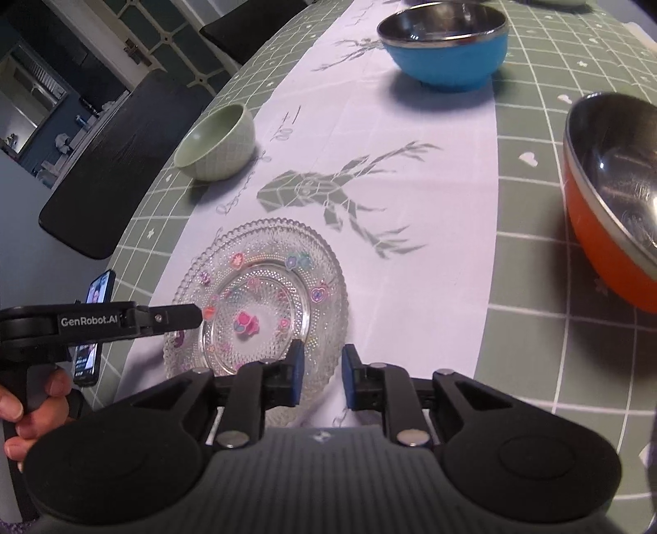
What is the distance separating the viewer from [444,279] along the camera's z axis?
6.78 inches

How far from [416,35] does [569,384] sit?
33.7 centimetres

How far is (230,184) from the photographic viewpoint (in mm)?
314

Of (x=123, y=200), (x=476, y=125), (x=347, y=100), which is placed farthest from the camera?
(x=123, y=200)

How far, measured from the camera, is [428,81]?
23.3 cm

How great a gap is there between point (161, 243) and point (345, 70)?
12.74 inches

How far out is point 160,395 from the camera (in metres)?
0.074

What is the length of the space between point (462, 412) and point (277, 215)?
0.223 meters

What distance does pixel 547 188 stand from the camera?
16.4 centimetres

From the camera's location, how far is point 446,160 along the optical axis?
210mm

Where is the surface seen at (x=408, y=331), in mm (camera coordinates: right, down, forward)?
(48, 31, 169)

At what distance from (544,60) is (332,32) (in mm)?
397

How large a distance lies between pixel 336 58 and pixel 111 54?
1.842 meters

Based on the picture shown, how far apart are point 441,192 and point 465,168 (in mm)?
30

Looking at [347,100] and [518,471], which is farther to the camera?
[347,100]

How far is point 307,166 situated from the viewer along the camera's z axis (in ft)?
0.890

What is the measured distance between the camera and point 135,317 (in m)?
0.157

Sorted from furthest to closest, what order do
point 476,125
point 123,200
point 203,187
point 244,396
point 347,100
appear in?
1. point 123,200
2. point 203,187
3. point 347,100
4. point 476,125
5. point 244,396

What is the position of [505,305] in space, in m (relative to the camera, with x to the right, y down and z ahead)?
(0.101, 0.016, 0.150)

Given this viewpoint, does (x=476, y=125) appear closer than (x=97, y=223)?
Yes

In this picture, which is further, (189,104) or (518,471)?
(189,104)

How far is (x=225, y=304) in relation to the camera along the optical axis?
20.9 cm

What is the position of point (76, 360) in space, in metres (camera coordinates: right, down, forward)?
(-0.340, 0.114, 0.310)
